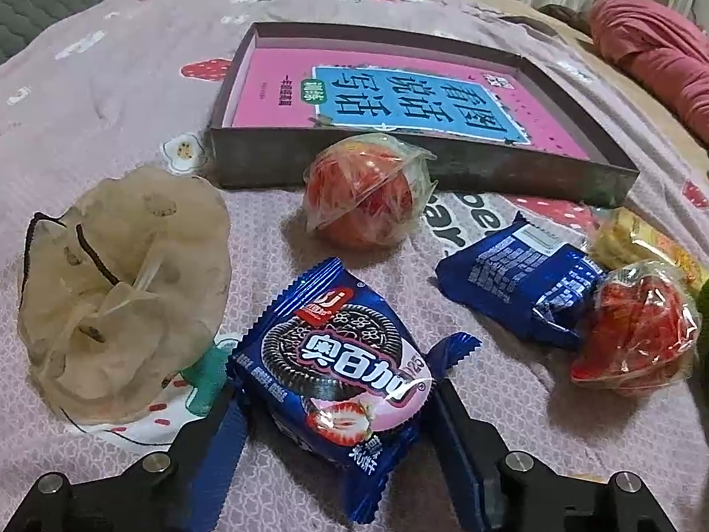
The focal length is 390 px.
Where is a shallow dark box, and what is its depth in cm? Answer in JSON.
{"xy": [448, 155], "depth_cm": 20.6}
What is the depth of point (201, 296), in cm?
12.0
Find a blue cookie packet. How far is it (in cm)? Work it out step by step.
Position in the image: (332, 365)
Edges: (250, 329), (418, 432)
Span in the image = √((418 − 250)² + (432 − 329)²) = 197 px
Actual span ≈ 6.0 cm
Depth = focal length × actual span / span in the image = 390 × 6.0 / 197 = 11.9 cm
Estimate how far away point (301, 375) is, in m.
0.11
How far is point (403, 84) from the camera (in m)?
0.30
